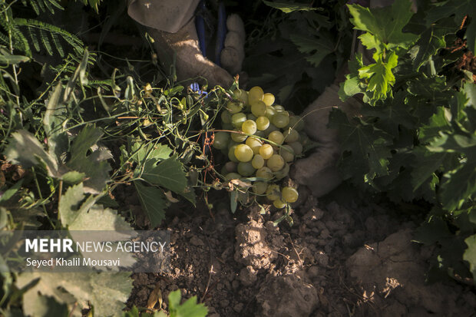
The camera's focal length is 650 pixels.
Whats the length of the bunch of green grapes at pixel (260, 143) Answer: 16.4 centimeters
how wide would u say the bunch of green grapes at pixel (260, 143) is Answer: 10.7 centimeters
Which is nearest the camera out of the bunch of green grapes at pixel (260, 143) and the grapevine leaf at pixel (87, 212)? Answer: The grapevine leaf
